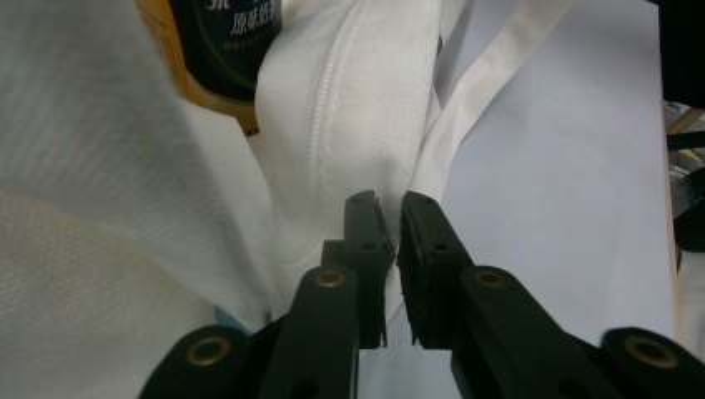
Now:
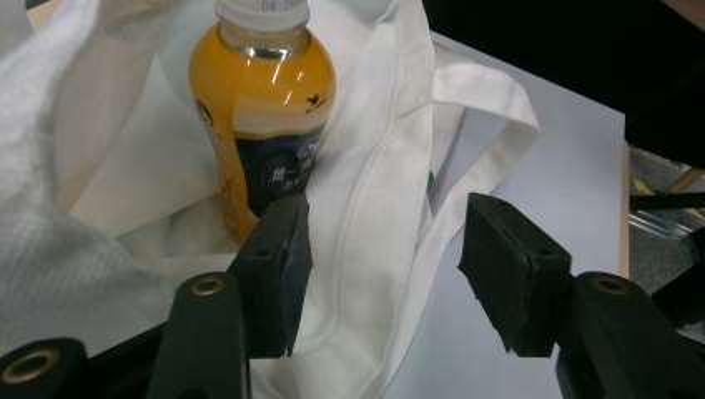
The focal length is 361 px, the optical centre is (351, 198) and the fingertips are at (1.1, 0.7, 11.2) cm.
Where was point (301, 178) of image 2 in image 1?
[261, 25]
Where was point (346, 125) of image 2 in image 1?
out of view
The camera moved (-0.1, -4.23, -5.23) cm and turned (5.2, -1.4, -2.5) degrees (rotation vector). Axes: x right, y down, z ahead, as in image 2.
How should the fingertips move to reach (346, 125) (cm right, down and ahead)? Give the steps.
Same point in image 1: out of view, so can't triangulate
Estimated depth ≈ 22.5 cm
Right of the camera = (x - centre x) × depth / focal length = (346 - 351) × 22.5 / 361 = -0.3 cm
Down from the camera = (y - centre y) × depth / focal length = (125 - 198) × 22.5 / 361 = -4.5 cm
From the fingertips = (right, down, depth) - fingertips = (-0.3, -4.5, 22.5) - (1.1, 0.7, 11.2) = (-1.4, -5.2, 11.3) cm
Between the fingers? no
